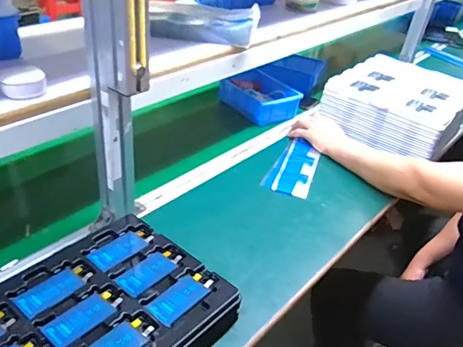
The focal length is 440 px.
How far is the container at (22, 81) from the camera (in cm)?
58.1
